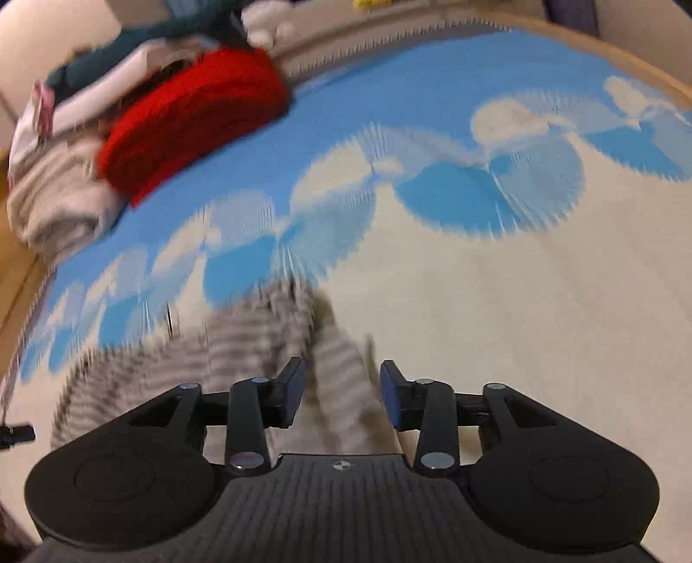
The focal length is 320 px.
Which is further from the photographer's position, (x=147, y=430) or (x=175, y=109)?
(x=175, y=109)

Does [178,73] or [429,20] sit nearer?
[178,73]

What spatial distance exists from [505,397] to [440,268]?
0.775 ft

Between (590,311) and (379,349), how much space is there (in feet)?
0.638

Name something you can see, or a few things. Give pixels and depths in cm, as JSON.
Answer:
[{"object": "thick red folded textile", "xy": [194, 113], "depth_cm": 67.2}]

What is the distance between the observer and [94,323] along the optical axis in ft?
1.784

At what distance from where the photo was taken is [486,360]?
237 mm

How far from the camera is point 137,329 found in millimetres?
460

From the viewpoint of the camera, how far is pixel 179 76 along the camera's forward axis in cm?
66.8

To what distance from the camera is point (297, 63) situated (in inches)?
41.15

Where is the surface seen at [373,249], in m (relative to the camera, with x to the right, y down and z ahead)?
(0.033, -0.046, 0.357)

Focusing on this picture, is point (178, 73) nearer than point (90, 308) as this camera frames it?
No

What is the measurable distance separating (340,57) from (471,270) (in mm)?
1122

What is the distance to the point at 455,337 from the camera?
0.260 m

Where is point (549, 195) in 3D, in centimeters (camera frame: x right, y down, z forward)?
(23.3, -10.8, 30.3)

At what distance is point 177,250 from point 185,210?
148 millimetres

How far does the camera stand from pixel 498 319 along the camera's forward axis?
0.252 m

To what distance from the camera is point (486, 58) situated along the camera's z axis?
591mm
